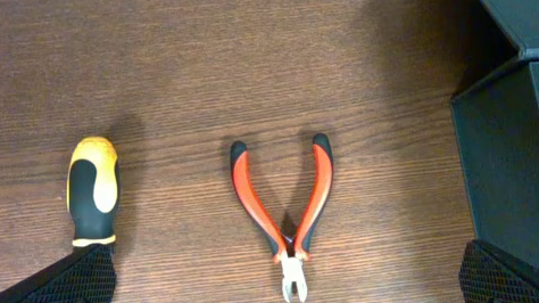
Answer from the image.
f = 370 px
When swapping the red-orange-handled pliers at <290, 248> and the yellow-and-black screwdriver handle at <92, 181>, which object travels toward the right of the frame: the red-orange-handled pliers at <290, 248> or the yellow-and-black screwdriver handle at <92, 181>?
The yellow-and-black screwdriver handle.
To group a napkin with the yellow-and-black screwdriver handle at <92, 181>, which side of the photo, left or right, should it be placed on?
Left.
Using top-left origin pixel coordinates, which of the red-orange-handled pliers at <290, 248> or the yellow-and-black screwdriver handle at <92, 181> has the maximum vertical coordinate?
The red-orange-handled pliers.
